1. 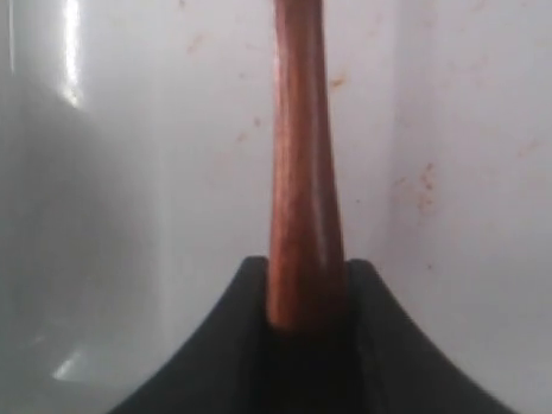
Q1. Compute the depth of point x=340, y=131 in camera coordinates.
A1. About 15.7 centimetres from the camera.

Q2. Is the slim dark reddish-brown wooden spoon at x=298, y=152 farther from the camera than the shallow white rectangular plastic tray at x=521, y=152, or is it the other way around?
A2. I'd go with the shallow white rectangular plastic tray.

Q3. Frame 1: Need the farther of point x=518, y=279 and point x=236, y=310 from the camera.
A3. Probably point x=518, y=279.

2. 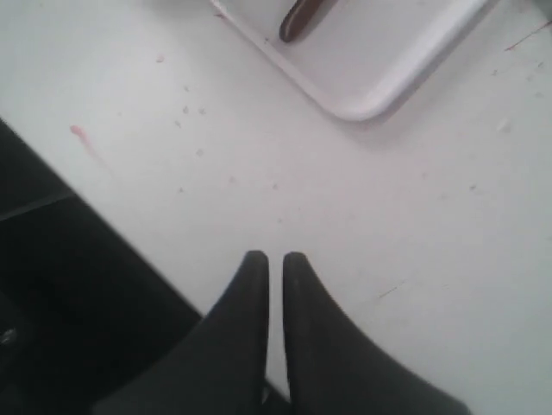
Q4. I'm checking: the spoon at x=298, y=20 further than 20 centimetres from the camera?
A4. Yep

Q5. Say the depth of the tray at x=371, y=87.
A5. That's 33.1 centimetres.

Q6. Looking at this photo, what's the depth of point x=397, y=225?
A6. The depth is 31.3 centimetres.

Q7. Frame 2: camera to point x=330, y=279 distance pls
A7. 30.7 centimetres.

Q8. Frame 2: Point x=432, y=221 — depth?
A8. The camera is 31.3 centimetres from point x=432, y=221.

